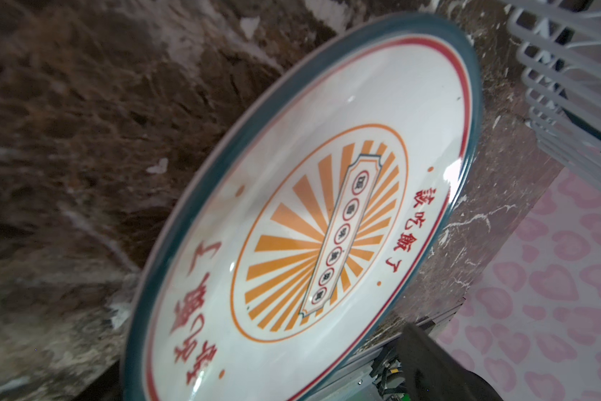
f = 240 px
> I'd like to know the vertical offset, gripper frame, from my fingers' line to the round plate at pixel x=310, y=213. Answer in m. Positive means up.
0.031
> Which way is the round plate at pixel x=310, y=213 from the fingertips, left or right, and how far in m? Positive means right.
0.012
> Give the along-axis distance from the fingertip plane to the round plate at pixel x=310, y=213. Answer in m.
0.035
